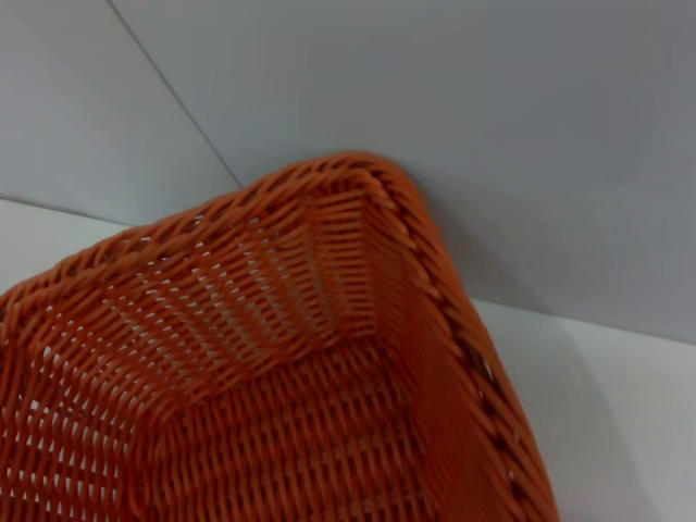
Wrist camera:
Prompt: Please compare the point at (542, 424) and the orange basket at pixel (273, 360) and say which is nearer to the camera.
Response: point at (542, 424)

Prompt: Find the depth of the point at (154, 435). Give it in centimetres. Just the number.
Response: 35.9

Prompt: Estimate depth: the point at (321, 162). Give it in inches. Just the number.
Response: 10.4

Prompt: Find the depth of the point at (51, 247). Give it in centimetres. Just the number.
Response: 47.1

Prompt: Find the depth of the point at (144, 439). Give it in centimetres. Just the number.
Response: 35.6

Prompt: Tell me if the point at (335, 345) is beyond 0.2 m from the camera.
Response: Yes.

